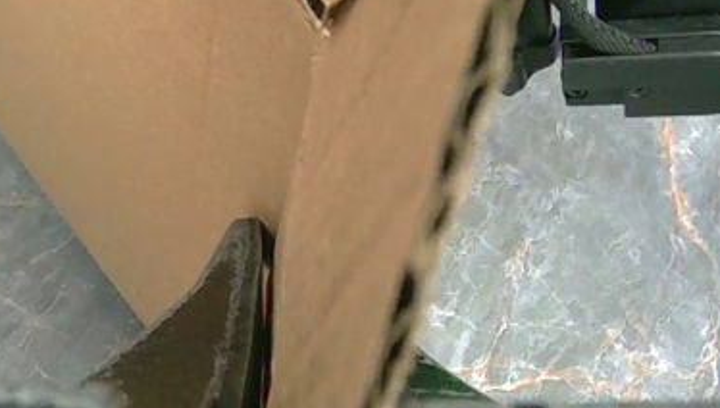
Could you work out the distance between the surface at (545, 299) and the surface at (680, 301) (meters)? Looks like 0.08 meters.
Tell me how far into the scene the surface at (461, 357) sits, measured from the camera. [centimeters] Roughly 39 centimeters from the viewpoint.
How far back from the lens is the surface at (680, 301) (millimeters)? Roughly 438 millimeters.
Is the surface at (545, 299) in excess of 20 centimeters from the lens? Yep.
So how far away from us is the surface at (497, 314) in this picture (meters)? Roughly 0.40 meters.
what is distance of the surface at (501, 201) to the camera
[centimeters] Looks like 42 centimeters.
